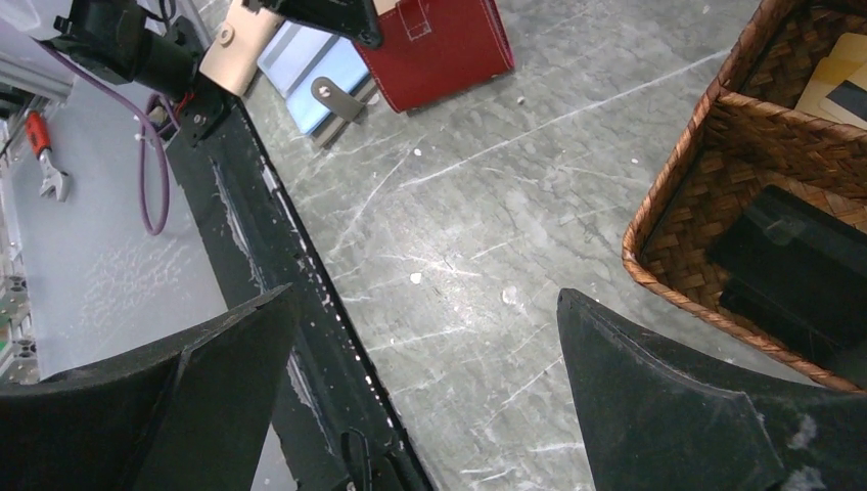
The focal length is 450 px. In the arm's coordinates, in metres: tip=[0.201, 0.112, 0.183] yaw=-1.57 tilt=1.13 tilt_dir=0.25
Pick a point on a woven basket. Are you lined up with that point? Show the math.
Woven basket: at (750, 145)
Spot straight below the gripper: (558, 316)
Gap right in the picture ≈ 0.118 m
Gap up in the picture ≈ 0.089 m
Picture right, in the arm's axes = (cos(yaw), sin(yaw)) = (cos(-1.57), sin(-1.57)) = (0.001, -1.000)
Picture up, in the arm's axes = (-sin(yaw), cos(yaw)) = (1.000, 0.001)
Move = gap right * picture right + gap up * picture up = 0.118 * (0.001, -1.000) + 0.089 * (1.000, 0.001) = (0.089, -0.118) m
Target = tip + move = (0.201, 0.112) + (0.089, -0.118) = (0.290, -0.006) m
Distance to move = sqrt(0.089^2 + (-0.118)^2) = 0.148 m
Lined up (within 0.02 m)? 0.148 >= 0.02, so no
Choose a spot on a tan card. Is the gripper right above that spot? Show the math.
Tan card: at (835, 69)
Spot straight below the gripper: (558, 316)
Gap right in the picture ≈ 0.164 m
Gap up in the picture ≈ 0.133 m
Picture right, in the arm's axes = (cos(yaw), sin(yaw)) = (cos(-1.57), sin(-1.57)) = (0.001, -1.000)
Picture up, in the arm's axes = (-sin(yaw), cos(yaw)) = (1.000, 0.001)
Move = gap right * picture right + gap up * picture up = 0.164 * (0.001, -1.000) + 0.133 * (1.000, 0.001) = (0.133, -0.164) m
Target = tip + move = (0.201, 0.112) + (0.133, -0.164) = (0.334, -0.052) m
Distance to move = sqrt(0.133^2 + (-0.164)^2) = 0.211 m
Lined up (within 0.02 m)? 0.211 >= 0.02, so no
